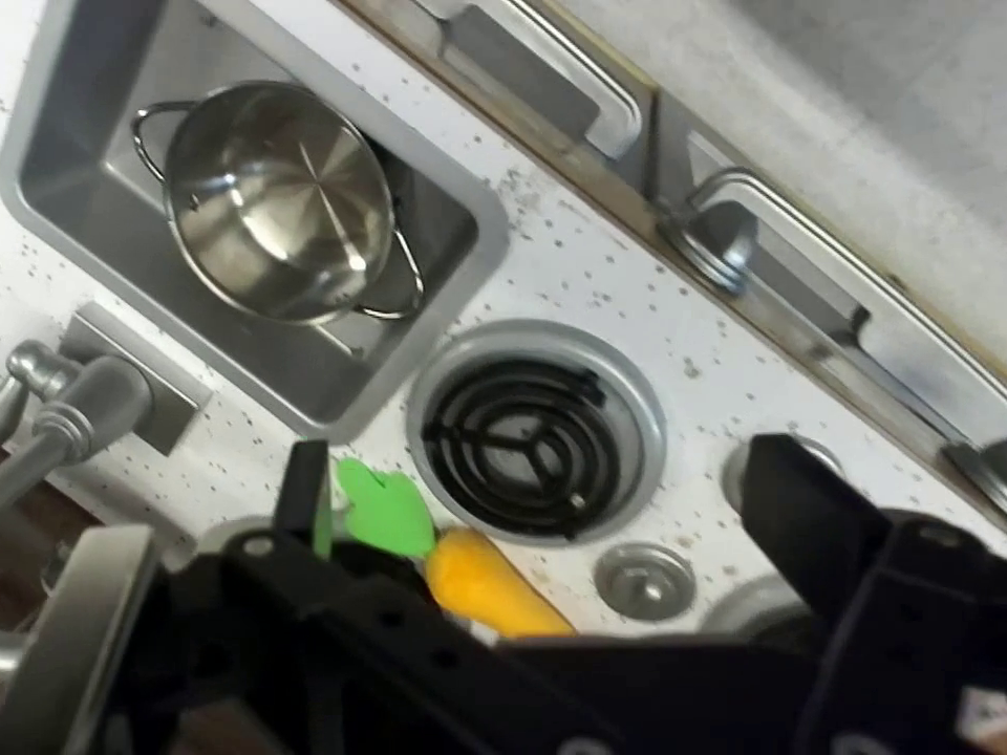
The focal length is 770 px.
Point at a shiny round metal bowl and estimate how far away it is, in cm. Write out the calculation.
Location: (279, 202)
Edges: (234, 85), (317, 322)
Size in the image = √((317 − 234)² + (322 − 85)²) = 251 px
Actual size ≈ 12.7 cm
Distance = focal length × actual size / size in the image = 770 × 12.7 / 251 = 39.0 cm
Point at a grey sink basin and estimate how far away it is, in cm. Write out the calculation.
Location: (126, 54)
Edges: (37, 39), (437, 339)
Size in the image = √((437 − 37)² + (339 − 39)²) = 500 px
Actual size ≈ 25.5 cm
Distance = focal length × actual size / size in the image = 770 × 25.5 / 500 = 39.3 cm
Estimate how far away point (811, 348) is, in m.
0.39
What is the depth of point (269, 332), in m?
0.45
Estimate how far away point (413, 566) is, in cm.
46.8
